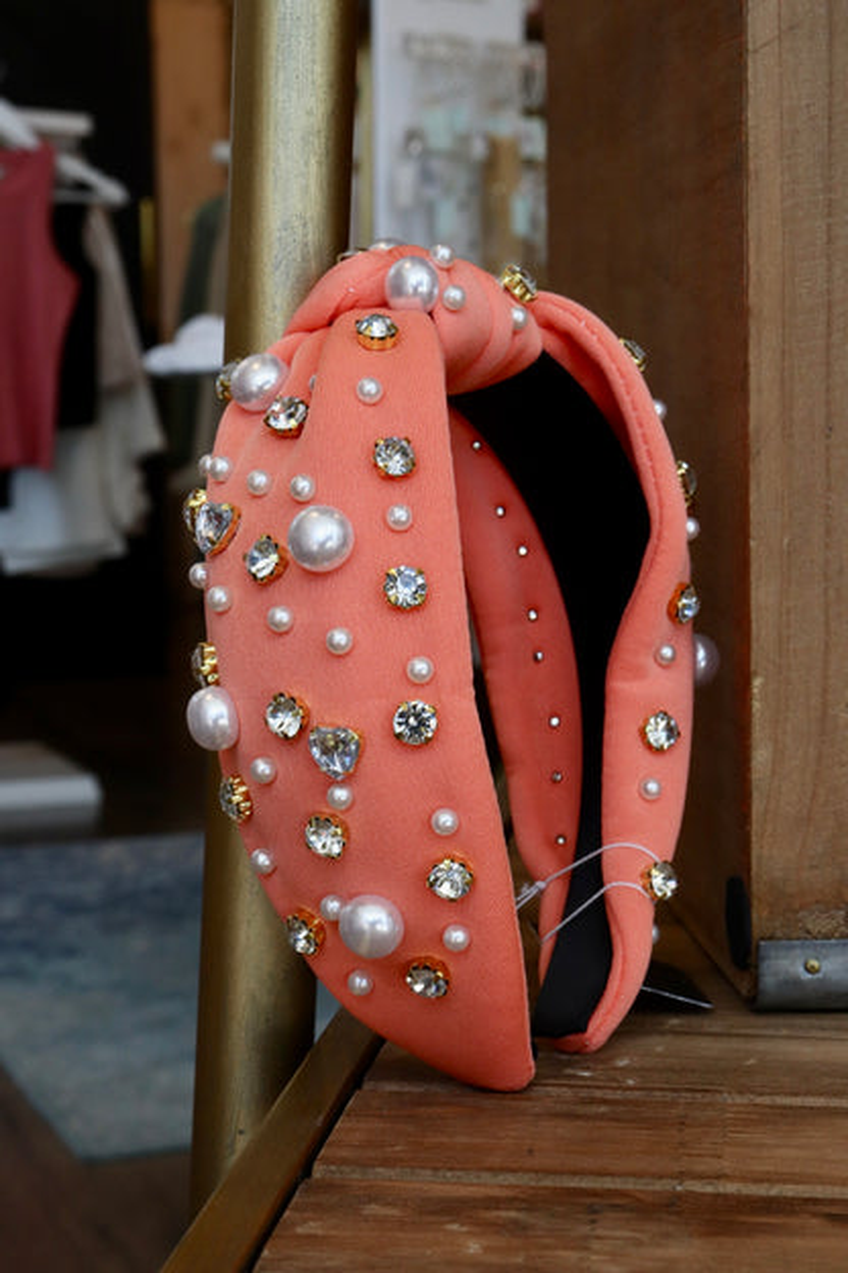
the clear tag string at (594, 896) z-depth:
19.2 in
the spot at (374, 674) z-depth:
16.7 in
the coral knotted headband at (449, 651) z-depth:
16.7 in
the spot at (343, 690) z-depth:
16.8 in
